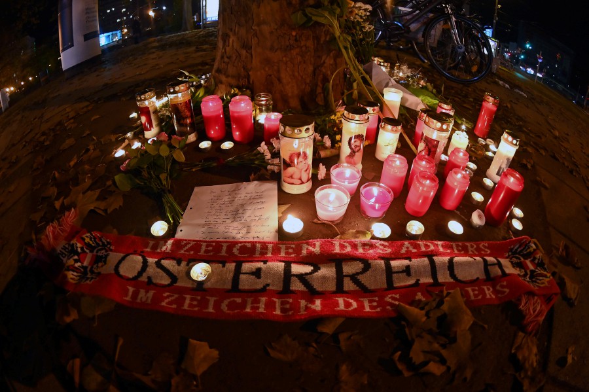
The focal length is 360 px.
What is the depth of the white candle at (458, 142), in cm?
94.8
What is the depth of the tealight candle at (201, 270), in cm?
68.4
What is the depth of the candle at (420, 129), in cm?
100.5
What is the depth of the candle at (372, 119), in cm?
101.9
